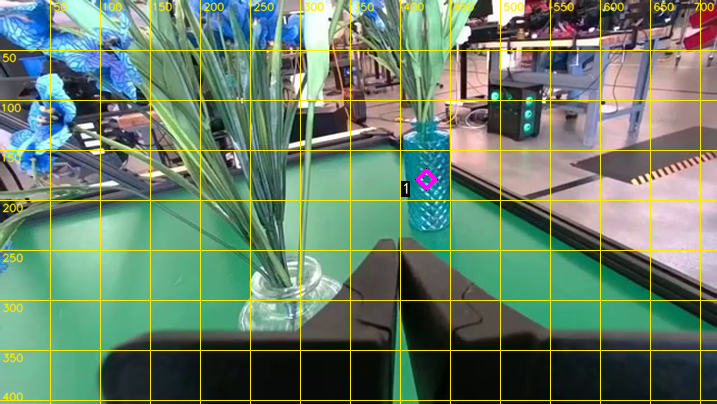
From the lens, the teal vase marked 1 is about 17.0 in away.
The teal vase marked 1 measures 2.1 in across.
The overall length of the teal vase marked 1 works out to 5.2 in.
